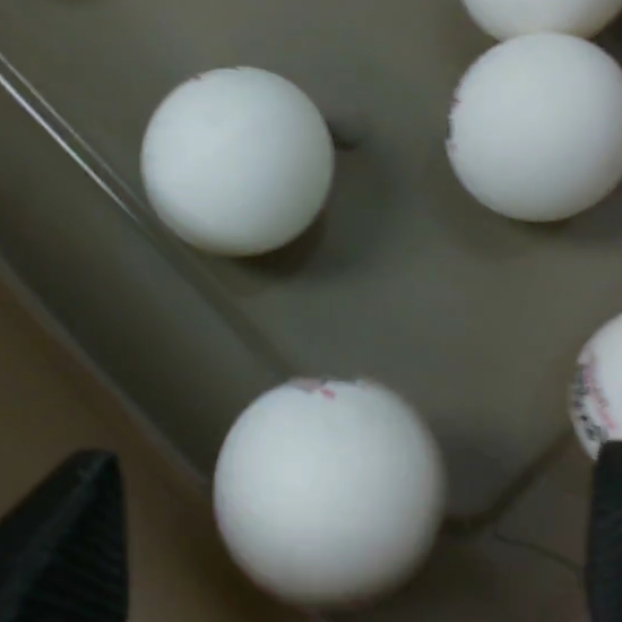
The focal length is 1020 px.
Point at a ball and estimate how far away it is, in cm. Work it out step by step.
Location: (329, 486)
Endpoints: (214, 494), (445, 494)
Size in the image = 445 - 214 = 231 px
Physical size: about 4.2 cm
Distance from the camera = focal length * physical size / size in the image = 1020 * 4.2 / 231 = 18.5 cm
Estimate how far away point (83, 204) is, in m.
0.232
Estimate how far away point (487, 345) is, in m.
0.230
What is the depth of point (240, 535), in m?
0.180
